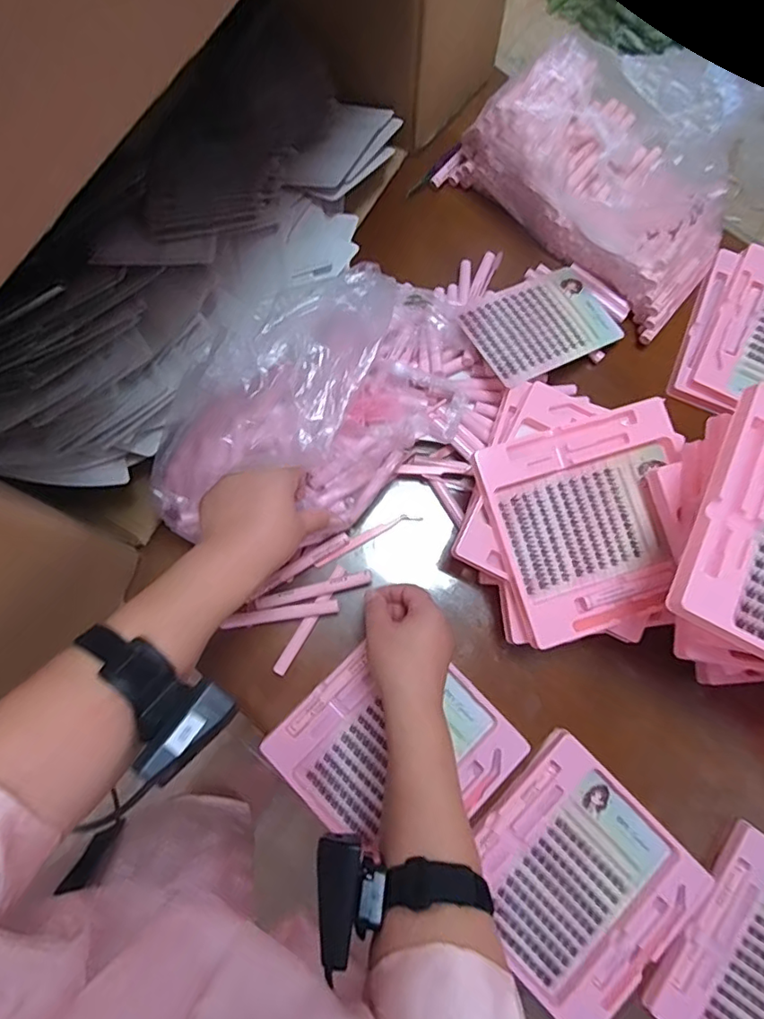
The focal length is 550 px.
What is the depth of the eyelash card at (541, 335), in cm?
60.8
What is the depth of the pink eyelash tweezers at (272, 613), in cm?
56.5
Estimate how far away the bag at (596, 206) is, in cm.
61.0
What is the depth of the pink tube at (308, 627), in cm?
56.5
